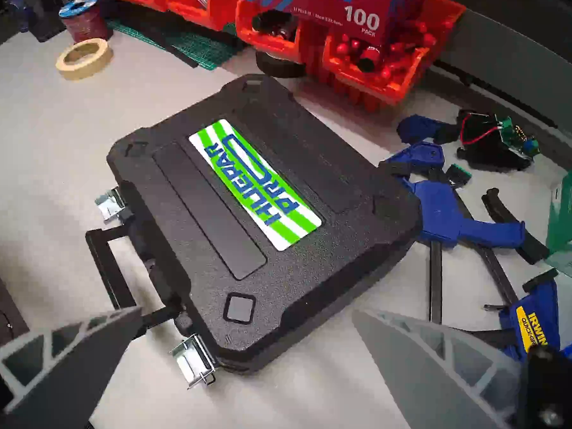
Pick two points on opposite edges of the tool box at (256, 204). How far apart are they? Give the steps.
Real span: about 22.0 cm
Edges: (153, 282), (342, 140)
Apparent span = sqrt((342 - 153)^2 + (282 - 140)^2) = 236 px
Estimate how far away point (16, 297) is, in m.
0.37
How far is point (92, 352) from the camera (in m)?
0.08
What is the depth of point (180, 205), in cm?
26.8
